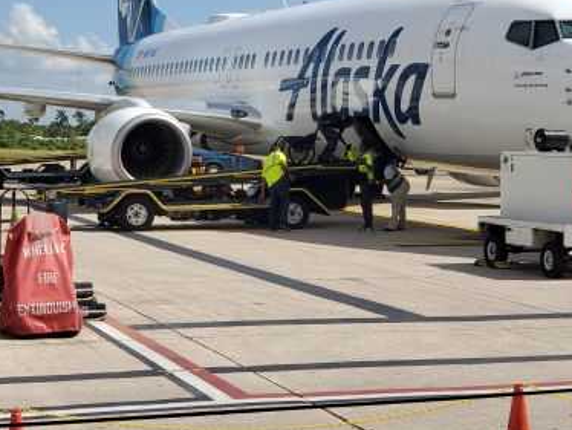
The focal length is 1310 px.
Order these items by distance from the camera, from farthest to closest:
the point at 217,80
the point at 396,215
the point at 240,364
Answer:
1. the point at 217,80
2. the point at 396,215
3. the point at 240,364

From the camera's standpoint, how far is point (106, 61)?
41734 mm

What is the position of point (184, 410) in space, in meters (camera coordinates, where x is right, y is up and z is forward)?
(-0.66, -1.26, 8.48)

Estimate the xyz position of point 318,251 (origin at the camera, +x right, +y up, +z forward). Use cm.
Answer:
(47, -52, 1868)

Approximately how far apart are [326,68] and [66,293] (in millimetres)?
13719

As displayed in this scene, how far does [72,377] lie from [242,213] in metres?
12.9

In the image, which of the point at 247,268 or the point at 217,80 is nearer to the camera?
the point at 247,268

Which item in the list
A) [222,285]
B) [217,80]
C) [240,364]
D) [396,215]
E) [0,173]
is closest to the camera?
[240,364]

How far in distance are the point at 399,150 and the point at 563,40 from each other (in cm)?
442

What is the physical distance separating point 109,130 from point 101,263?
8.21 m

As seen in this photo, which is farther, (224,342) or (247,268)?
(247,268)

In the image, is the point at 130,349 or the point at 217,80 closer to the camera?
the point at 130,349

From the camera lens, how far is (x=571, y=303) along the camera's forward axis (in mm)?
13792

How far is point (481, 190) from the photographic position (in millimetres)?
38537

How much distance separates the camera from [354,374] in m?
9.78

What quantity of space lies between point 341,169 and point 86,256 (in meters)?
6.51

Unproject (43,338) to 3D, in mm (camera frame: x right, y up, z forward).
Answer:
(-2059, -1051, 11124)

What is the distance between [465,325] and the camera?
12.1 meters

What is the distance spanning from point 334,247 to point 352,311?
6.43 metres

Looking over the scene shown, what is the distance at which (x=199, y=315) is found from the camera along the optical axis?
1244cm

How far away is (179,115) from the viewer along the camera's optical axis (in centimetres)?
2762

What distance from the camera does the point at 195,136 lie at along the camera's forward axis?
29905 mm

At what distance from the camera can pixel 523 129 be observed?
63.4 ft
